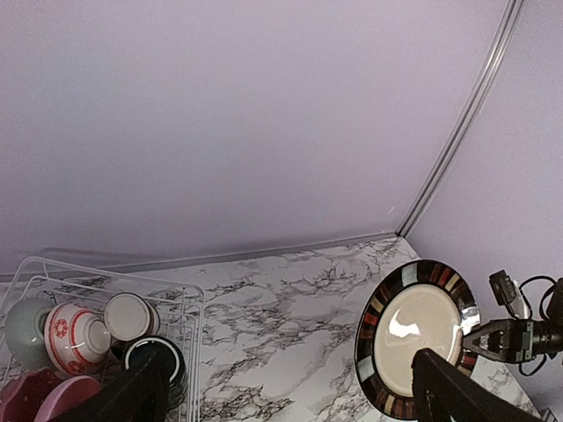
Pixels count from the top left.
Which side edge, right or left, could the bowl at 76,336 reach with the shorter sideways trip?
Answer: left
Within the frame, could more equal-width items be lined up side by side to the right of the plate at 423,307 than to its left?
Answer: no
